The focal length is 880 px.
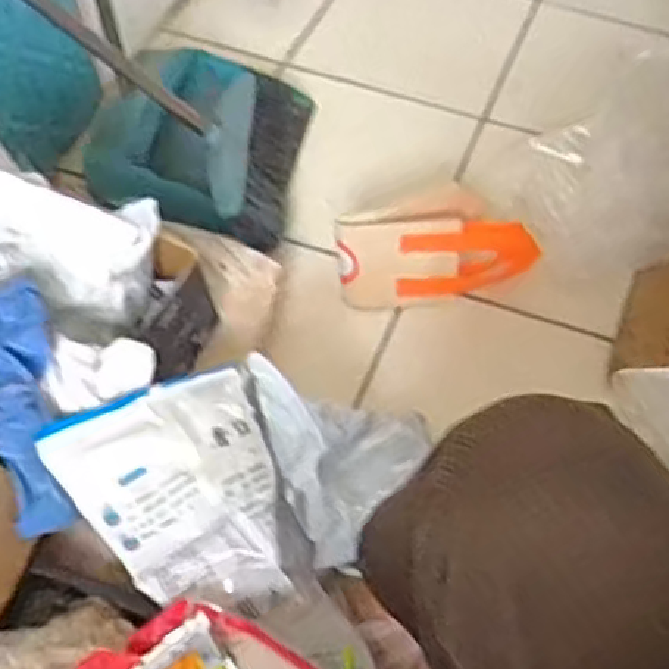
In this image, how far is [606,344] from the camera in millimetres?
1009

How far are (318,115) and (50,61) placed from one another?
0.344 meters

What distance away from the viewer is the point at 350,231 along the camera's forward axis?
978 millimetres

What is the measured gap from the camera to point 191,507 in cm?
76.1

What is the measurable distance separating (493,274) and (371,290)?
14.5 centimetres

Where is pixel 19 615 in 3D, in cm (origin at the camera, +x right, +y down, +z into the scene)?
(-27.6, 24.8, 81.8)

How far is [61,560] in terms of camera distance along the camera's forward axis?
0.869 meters

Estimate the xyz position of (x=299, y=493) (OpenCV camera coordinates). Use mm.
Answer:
(-27, 128, 717)

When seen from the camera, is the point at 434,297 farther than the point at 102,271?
Yes

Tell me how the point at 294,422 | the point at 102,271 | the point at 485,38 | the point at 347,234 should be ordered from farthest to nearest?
the point at 485,38 > the point at 347,234 > the point at 102,271 > the point at 294,422

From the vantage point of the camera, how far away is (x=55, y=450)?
769 millimetres

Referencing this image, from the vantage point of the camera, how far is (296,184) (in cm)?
116.2

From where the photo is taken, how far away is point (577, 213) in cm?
96.1

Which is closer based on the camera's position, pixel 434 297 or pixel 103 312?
pixel 103 312

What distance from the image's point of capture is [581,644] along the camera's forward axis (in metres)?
0.383

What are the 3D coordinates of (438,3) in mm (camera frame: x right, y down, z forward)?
(166, -524, 1370)

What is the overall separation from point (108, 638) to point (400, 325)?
46.1cm

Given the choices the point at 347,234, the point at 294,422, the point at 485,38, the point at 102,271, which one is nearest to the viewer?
the point at 294,422

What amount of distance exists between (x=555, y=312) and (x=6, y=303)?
589 millimetres

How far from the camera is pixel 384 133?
115.9 cm

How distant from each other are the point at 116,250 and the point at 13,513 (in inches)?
9.38

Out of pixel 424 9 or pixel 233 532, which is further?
pixel 424 9

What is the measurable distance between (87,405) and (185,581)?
0.175 meters
